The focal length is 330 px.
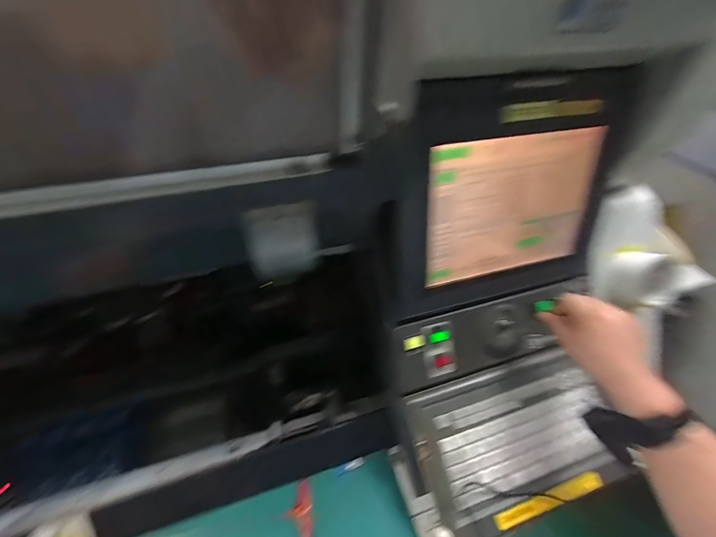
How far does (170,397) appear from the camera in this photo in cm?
69.0

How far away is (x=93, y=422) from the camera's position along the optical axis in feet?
2.088

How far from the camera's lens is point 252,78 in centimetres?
50.1

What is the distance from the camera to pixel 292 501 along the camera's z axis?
0.508 meters

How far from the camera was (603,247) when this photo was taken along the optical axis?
0.547 metres

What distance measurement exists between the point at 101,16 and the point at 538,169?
0.630 m

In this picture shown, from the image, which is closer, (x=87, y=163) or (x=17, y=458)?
(x=87, y=163)

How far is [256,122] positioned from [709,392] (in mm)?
1119

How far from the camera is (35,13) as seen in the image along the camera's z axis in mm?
419

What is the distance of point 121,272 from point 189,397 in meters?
0.331

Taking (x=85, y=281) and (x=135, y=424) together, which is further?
(x=135, y=424)

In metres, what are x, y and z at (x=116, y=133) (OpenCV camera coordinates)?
(-0.357, -0.200, 0.489)

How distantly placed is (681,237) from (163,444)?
3.819 feet

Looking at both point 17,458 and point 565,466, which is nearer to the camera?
point 565,466

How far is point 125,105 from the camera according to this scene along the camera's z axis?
0.486 meters

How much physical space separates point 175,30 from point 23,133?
0.244m

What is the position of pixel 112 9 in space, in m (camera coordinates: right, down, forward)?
(-0.333, -0.351, 0.449)

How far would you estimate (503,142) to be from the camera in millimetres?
399

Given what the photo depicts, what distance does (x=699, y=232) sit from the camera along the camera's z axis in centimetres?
73.8

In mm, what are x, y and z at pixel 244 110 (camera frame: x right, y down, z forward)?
(-177, -247, 516)

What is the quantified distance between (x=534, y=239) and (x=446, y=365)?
0.228m
